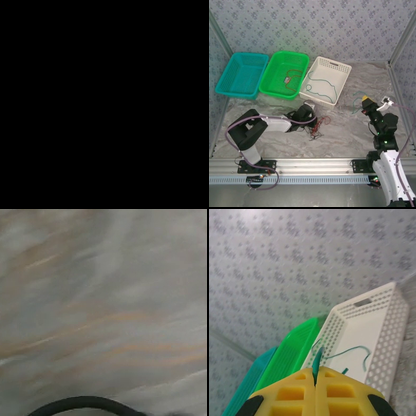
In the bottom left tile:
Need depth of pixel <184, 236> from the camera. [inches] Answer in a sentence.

Measured from the camera, pixel <184, 236> is 4.5 inches away.

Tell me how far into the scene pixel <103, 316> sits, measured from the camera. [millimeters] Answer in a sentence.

Pixel <103, 316> appears at a camera distance of 106 millimeters.

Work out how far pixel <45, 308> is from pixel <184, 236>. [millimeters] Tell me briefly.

Straight-line distance, pixel <45, 308> to pixel <184, 236>: 42 millimeters.

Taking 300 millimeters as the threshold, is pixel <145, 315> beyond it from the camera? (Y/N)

N

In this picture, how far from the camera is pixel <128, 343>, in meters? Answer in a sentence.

The estimated depth of pixel <128, 343> from the camera is 0.106 meters.

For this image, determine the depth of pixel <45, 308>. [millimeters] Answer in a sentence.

Pixel <45, 308> lies at roughly 103 millimeters from the camera.

